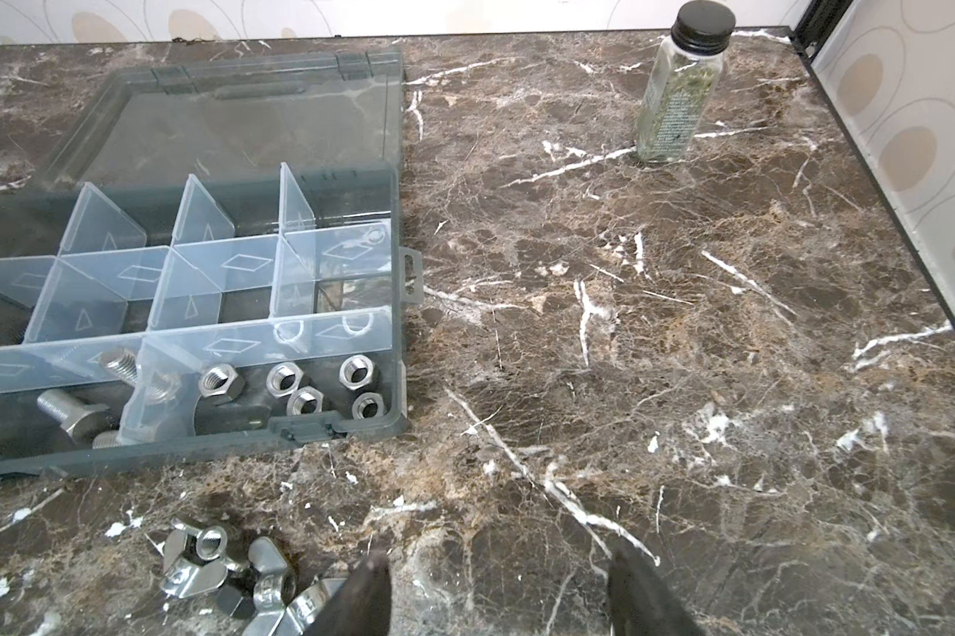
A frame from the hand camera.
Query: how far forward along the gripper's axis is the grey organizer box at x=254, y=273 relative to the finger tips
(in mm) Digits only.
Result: 230
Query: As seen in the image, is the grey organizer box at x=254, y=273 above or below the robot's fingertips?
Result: above
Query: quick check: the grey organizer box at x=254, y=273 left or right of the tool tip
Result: left
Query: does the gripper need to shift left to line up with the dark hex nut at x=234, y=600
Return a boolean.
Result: true
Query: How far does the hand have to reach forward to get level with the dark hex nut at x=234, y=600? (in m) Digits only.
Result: 0.074
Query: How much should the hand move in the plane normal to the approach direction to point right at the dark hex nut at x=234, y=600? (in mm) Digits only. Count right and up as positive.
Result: [-145, -126]
